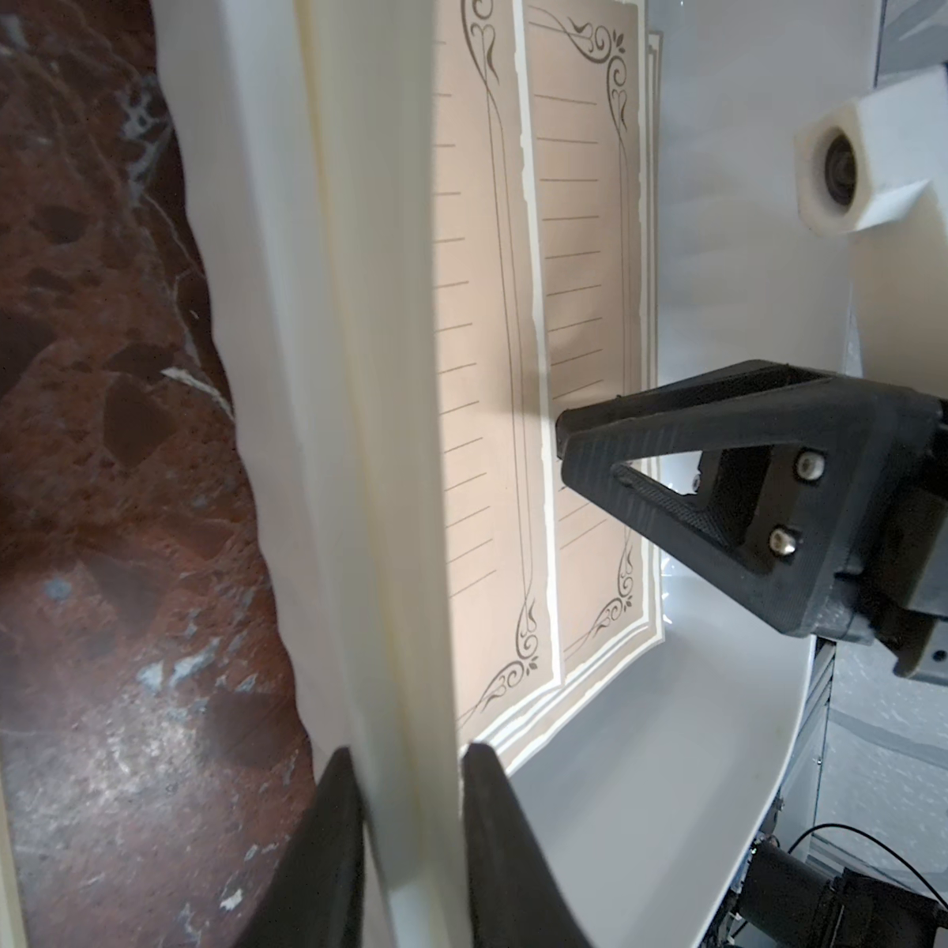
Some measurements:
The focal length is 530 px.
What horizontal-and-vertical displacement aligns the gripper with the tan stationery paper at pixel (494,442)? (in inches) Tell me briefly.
You'd go 1.1 inches to the right and 0.5 inches up.
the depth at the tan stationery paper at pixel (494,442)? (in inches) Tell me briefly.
Around 7.4 inches.
